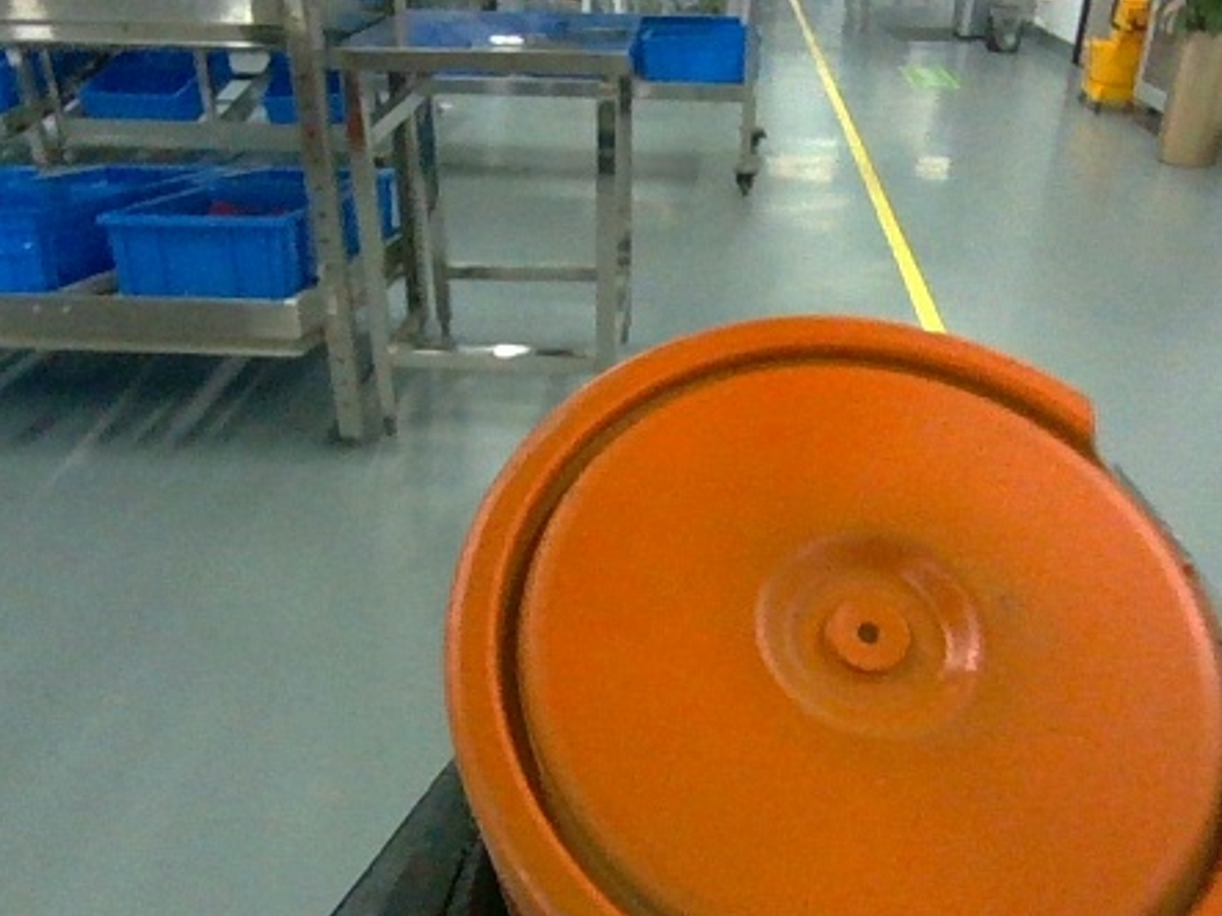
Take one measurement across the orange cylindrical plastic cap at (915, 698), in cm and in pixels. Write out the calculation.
Actual size ≈ 4.5 cm
Edge pixels: (487, 843), (1203, 602)
Size in the image = √((1203 − 487)² + (843 − 602)²) = 755 px
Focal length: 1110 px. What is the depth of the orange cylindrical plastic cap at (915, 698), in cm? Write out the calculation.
Depth = focal length × actual size ÷ size in the image = 1110 × 4.5 ÷ 755 = 6.6 cm
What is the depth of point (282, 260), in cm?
202.2
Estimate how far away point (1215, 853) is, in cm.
6.4
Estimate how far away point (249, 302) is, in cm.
202.3
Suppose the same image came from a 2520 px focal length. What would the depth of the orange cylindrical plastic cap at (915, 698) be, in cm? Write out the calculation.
Depth = focal length × actual size ÷ size in the image = 2520 × 4.5 ÷ 755 = 15.0 cm
